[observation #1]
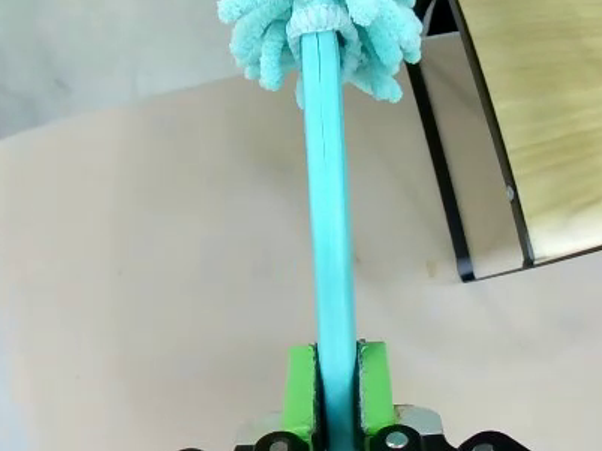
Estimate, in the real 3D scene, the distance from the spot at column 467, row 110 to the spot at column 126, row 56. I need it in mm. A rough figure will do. Approximately 1284 millimeters
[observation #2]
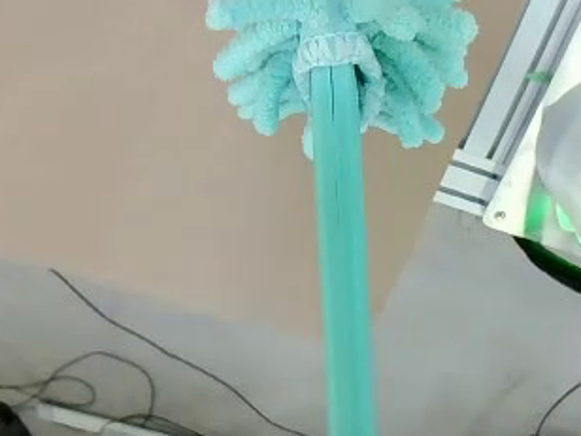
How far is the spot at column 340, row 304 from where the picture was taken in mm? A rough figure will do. Approximately 133 millimeters
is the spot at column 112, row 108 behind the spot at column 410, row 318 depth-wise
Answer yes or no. No
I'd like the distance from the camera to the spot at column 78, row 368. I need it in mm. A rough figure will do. Approximately 1835 millimeters
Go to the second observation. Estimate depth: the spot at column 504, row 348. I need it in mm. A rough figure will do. Approximately 1647 millimeters
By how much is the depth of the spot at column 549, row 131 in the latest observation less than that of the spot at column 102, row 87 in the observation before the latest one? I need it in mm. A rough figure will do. 871 millimeters
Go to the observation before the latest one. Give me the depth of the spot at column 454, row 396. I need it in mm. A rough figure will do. Approximately 393 millimeters
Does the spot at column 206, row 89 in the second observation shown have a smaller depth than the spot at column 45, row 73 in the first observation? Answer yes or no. Yes
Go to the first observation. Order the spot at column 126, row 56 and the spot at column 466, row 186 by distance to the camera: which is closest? The spot at column 466, row 186
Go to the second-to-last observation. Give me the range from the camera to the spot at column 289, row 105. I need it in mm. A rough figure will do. Approximately 438 millimeters
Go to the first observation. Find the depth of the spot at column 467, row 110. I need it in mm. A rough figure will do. Approximately 426 millimeters
